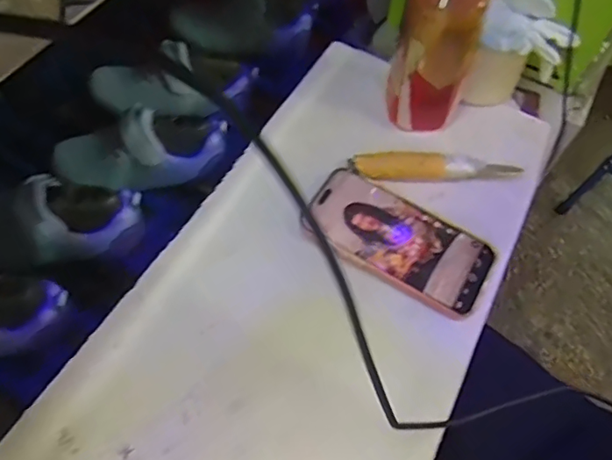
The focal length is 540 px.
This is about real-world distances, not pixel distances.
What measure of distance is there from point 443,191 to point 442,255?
0.240 feet

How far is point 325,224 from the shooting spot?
467 mm

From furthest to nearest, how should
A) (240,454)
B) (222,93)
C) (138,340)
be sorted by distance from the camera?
(222,93) → (138,340) → (240,454)

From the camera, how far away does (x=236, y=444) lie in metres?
0.385

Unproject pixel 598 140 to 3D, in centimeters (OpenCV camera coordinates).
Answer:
(84.3, -25.9, 156.1)

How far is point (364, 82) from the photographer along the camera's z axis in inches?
22.43

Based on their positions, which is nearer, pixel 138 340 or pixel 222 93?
pixel 138 340

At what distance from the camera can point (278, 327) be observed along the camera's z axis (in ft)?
1.379

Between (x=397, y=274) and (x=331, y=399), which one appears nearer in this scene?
(x=331, y=399)

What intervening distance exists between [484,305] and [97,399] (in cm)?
31.5

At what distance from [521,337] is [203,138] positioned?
3.541 feet

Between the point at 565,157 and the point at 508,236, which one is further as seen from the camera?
the point at 565,157

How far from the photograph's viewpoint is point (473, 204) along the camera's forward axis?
506mm

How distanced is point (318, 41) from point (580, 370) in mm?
1061

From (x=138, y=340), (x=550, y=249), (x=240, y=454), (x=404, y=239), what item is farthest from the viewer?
(x=550, y=249)

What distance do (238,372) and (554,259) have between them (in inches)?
52.10

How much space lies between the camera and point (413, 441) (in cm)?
39.5

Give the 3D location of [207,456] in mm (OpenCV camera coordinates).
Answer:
(-69, 160, 381)

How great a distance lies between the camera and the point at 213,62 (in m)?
0.592

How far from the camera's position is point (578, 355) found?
1.345m

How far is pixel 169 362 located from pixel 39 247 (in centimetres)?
17.3

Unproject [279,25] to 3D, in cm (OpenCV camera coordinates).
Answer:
(-3.2, -24.6, 65.4)

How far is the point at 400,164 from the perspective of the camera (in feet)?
1.643
